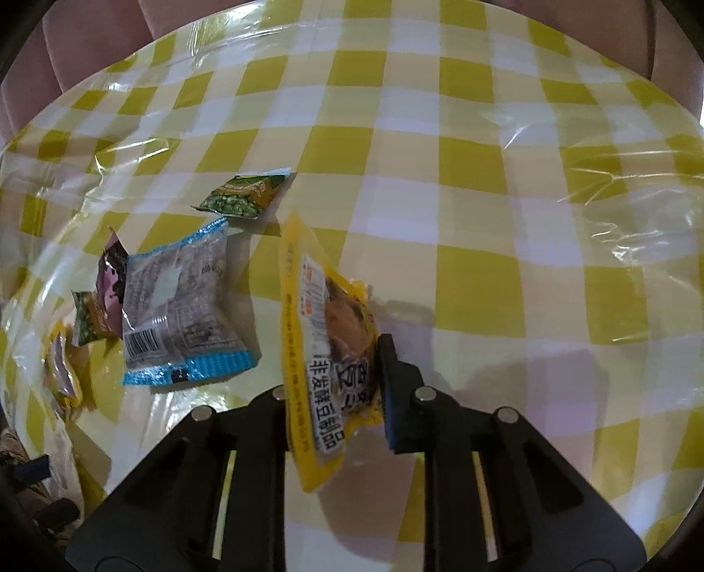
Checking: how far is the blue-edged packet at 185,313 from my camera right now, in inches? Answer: I'd say 4.2 inches.
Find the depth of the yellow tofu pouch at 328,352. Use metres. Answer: That's 0.082 metres.
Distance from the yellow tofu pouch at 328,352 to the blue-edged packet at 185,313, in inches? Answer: 3.0 inches
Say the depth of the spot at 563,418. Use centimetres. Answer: Approximately 9.4 centimetres.
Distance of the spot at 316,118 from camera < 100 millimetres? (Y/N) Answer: N
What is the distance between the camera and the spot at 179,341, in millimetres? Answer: The spot at 179,341 sits about 105 millimetres away.
